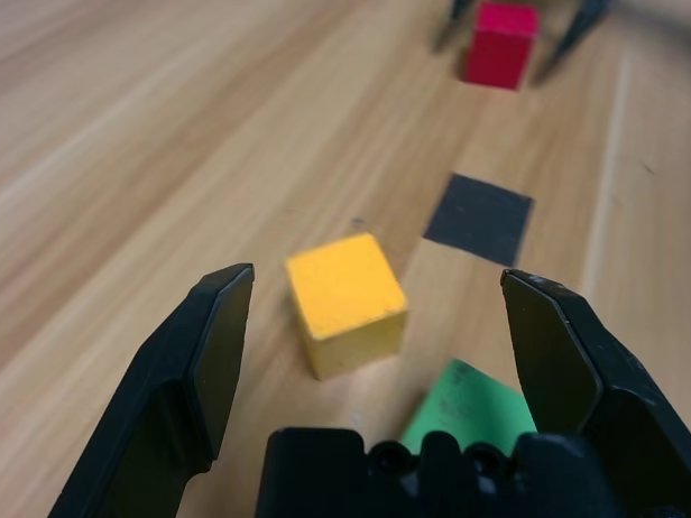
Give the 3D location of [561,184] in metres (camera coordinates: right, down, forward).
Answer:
(0.126, -0.044, 0.257)

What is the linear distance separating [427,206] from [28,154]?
0.254 meters

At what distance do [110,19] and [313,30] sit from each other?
0.599ft

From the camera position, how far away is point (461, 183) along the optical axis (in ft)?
0.851

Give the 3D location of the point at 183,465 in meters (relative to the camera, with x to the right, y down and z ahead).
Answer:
(-0.030, 0.038, 0.082)

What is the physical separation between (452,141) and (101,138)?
0.228 metres

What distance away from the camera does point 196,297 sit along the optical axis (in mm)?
95

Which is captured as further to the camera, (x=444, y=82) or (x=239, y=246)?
(x=444, y=82)

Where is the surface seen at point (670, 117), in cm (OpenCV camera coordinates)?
(21.7, -9.5, 29.3)

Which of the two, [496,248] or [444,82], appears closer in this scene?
[496,248]

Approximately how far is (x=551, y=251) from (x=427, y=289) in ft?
0.229

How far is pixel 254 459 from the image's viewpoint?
0.560 feet

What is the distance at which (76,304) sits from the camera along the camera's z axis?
0.704 feet

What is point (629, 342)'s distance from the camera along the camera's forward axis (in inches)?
7.72

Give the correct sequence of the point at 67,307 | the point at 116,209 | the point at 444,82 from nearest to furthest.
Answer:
1. the point at 67,307
2. the point at 116,209
3. the point at 444,82

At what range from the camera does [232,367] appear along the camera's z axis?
10.0cm

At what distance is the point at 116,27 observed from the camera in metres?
0.383

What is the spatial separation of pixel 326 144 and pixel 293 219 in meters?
0.066

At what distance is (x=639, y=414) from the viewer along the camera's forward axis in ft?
0.239

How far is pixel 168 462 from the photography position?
7.7 cm

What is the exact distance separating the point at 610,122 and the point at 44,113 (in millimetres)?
386

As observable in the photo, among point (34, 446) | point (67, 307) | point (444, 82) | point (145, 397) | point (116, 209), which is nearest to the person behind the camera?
point (145, 397)

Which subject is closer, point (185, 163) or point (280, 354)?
point (280, 354)
